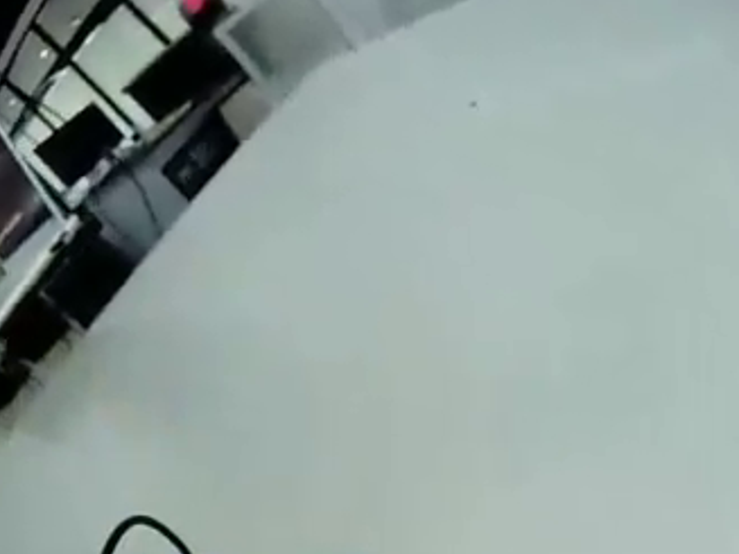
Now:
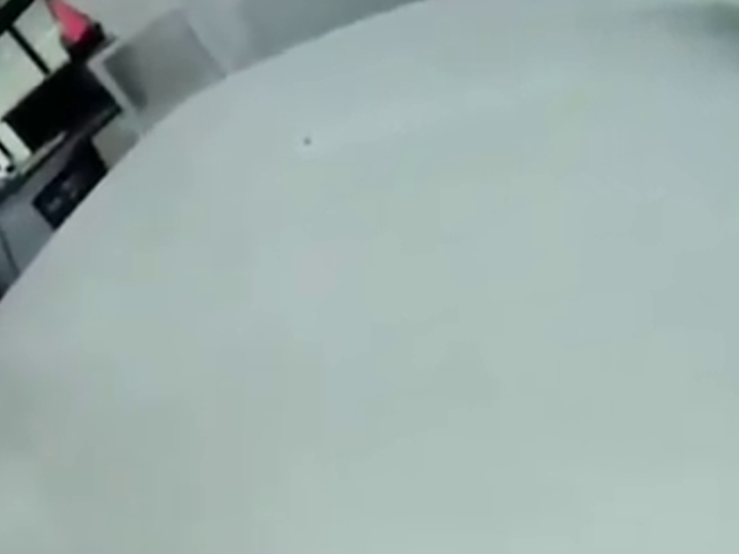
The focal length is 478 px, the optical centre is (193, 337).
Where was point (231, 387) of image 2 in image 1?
[422, 352]
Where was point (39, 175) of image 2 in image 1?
[167, 143]
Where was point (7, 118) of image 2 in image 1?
[130, 89]
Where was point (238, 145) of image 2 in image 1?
[390, 108]
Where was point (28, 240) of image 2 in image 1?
[156, 208]
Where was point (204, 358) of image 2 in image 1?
[388, 320]
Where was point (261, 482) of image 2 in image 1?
[463, 454]
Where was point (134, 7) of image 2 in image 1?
out of view
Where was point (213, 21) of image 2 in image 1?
out of view
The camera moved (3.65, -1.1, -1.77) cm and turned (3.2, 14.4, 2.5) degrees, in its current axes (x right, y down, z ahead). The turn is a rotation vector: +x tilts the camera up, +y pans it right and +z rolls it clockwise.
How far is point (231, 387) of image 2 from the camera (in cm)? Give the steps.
Match in image 1: (422, 352)
Lens distortion: too large to triangulate
Depth ~ 26.0 cm
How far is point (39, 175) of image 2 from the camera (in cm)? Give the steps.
Match in image 1: (167, 143)
Lens distortion: too large to triangulate
Depth ~ 204.4 cm
